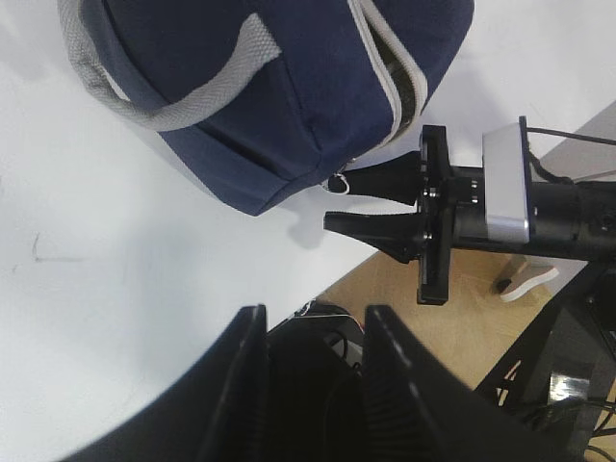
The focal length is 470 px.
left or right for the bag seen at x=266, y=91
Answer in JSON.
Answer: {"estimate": "left"}
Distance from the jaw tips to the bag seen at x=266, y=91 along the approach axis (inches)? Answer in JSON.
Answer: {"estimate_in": 5.8}
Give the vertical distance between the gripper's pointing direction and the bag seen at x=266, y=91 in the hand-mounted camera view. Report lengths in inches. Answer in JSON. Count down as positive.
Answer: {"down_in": -1.9}
